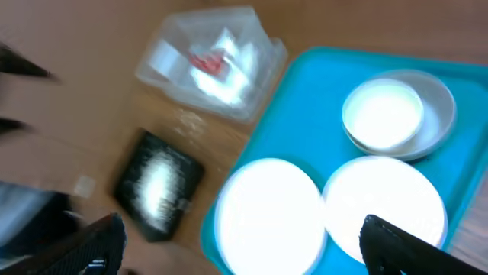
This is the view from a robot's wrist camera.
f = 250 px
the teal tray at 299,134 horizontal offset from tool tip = Right: 9.4 centimetres.
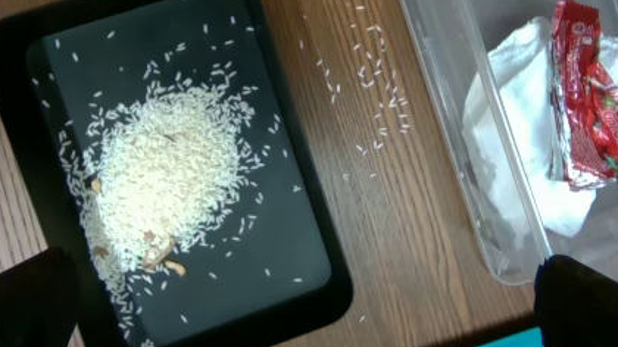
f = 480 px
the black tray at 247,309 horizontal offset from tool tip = Left: 4.9 centimetres.
